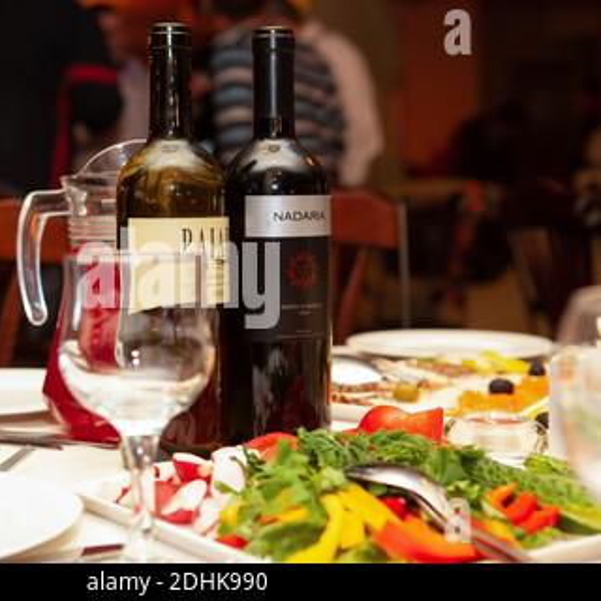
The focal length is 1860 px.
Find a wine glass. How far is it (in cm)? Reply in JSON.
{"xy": [138, 354], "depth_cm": 109.6}
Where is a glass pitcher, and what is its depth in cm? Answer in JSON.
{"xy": [81, 230], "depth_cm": 142.1}
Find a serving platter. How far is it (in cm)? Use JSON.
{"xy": [447, 344], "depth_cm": 194.3}
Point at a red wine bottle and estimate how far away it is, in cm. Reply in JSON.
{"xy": [277, 263], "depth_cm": 132.5}
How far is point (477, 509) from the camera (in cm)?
113.0
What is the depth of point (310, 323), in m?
1.334
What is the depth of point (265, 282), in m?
1.322
